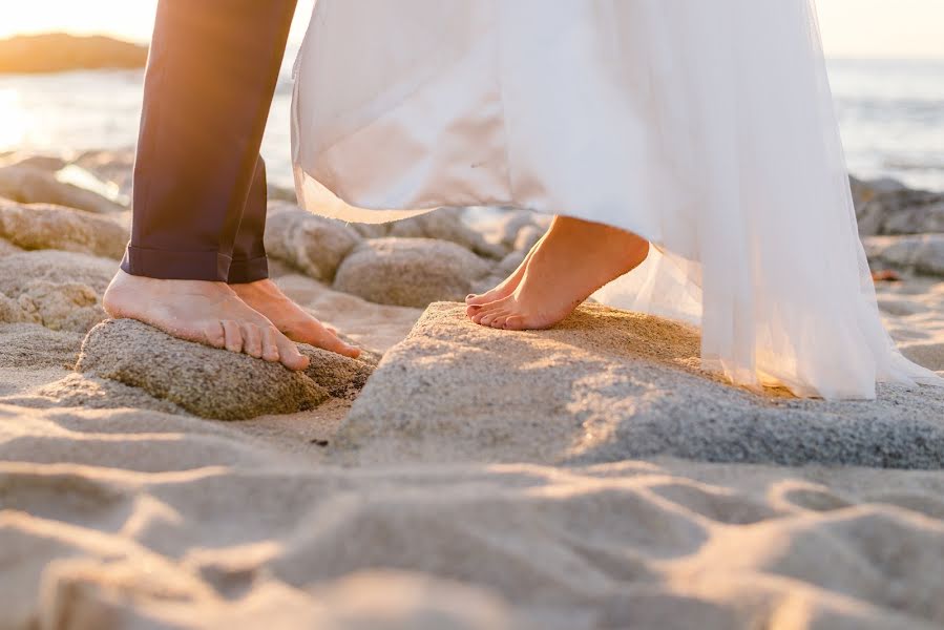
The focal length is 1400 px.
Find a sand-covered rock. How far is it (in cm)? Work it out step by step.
Pixel: (214, 374)
Edge pixels: (82, 355), (355, 393)
Size in pixels = sqrt((355 - 82)^2 + (393 - 355)^2) = 276 px
Real size: about 33.0 cm
Distance = focal length * real size / size in pixels = 1400 * 33.0 / 276 = 167.4 cm
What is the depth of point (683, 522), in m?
1.276
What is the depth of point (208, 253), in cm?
174.8
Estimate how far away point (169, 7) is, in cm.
166.5
